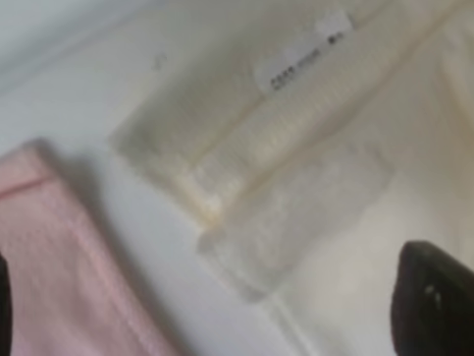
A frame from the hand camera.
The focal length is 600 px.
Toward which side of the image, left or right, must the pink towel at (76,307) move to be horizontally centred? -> right
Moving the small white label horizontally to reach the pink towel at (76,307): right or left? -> left
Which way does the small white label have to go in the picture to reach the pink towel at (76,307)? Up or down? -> down
